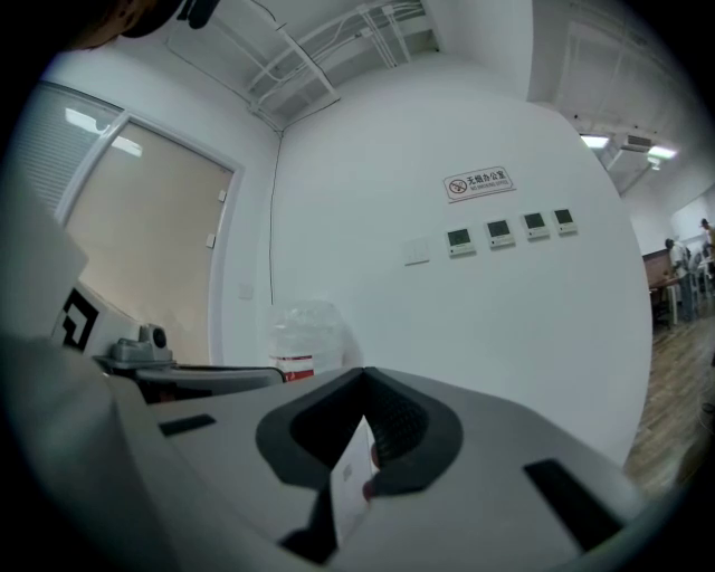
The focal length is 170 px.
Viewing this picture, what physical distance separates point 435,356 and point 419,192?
59.6cm

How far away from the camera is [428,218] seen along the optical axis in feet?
1.824

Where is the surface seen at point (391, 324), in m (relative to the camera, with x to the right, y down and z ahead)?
(0.107, 0.139, 0.575)

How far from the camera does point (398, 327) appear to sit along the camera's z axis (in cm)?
56.3

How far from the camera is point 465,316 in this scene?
1.531 feet

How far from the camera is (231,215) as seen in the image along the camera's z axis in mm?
910

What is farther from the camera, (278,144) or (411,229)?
(278,144)

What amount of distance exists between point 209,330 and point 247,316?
237mm

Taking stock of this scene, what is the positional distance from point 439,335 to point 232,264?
3.767 ft

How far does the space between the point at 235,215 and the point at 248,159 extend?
0.565 m

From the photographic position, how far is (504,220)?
431 mm

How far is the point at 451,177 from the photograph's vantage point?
526 mm

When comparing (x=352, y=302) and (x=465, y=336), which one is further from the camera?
(x=352, y=302)

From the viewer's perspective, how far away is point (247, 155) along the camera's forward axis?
1016mm

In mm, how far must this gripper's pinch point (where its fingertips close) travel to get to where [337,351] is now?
473

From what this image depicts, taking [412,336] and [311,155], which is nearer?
[412,336]

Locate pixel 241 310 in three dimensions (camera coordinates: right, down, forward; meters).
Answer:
(-0.721, 0.152, 0.889)

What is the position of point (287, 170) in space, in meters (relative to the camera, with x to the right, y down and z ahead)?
(-0.556, -0.870, 1.072)

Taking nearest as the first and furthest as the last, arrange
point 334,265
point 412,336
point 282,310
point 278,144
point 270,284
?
point 282,310, point 412,336, point 334,265, point 270,284, point 278,144

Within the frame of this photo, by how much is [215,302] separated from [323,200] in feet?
2.712

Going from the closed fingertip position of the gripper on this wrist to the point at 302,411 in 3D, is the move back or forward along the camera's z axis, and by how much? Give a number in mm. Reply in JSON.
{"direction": "back", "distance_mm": 55}

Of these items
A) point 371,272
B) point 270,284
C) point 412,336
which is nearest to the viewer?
point 412,336

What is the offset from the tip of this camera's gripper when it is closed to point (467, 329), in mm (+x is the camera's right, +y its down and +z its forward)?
(335, 83, 352)

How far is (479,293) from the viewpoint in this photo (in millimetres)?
455

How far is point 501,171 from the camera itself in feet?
1.433

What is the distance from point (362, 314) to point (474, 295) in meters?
0.392

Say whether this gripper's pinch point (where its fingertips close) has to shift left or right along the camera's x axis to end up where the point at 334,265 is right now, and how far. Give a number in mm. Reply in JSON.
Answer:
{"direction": "left", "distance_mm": 108}
